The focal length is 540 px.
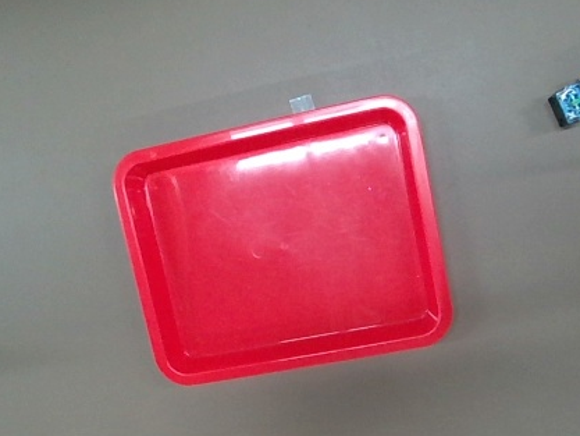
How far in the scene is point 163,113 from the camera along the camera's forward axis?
24.22 inches

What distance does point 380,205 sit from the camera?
0.579m

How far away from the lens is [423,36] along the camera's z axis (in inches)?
22.30

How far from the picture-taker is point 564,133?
547 mm

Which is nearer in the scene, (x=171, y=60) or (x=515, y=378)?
(x=515, y=378)

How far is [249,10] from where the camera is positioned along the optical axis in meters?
0.595

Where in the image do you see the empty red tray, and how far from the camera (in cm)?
[284, 238], 59.8 cm

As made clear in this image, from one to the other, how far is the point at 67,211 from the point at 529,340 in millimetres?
540

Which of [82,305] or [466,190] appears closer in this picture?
[466,190]

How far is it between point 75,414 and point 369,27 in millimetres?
560

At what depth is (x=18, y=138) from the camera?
0.645 m

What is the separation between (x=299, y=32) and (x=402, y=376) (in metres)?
0.389

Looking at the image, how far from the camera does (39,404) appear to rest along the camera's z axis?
658 millimetres

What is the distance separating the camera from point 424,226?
55.0 cm

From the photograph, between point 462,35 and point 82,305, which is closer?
point 462,35

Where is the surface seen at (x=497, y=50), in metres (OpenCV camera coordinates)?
(0.213, -0.171, 0.555)

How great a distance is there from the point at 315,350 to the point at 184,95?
31.2cm

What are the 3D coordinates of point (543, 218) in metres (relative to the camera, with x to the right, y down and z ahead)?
(0.267, 0.000, 0.554)
